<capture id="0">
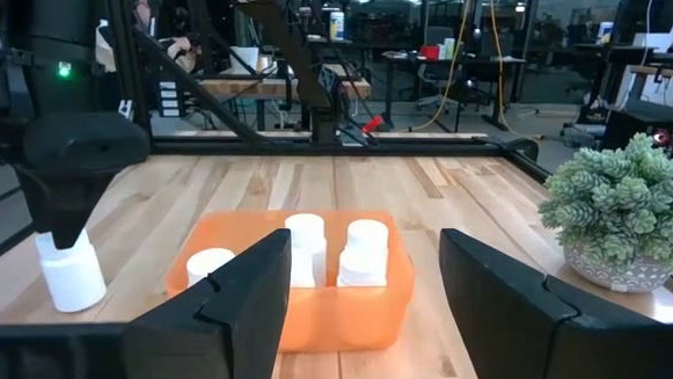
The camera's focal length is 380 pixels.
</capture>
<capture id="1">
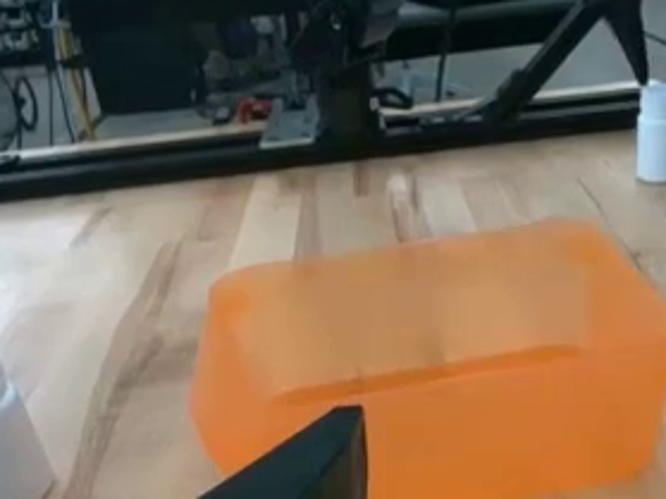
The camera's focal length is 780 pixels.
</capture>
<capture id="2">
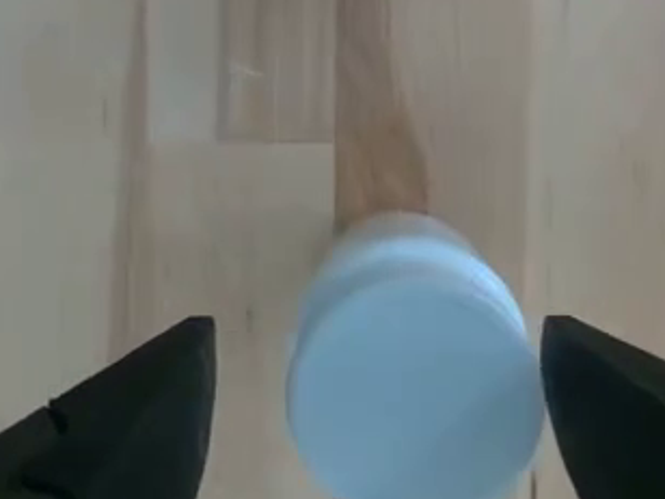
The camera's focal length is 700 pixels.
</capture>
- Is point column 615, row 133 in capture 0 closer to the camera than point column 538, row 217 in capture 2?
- no
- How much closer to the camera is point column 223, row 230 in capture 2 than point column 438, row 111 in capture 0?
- 3.71 m
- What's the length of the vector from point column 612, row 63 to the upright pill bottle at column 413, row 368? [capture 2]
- 0.09 m
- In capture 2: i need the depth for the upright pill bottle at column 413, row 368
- 0.10 m
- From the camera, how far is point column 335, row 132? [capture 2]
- 0.16 m
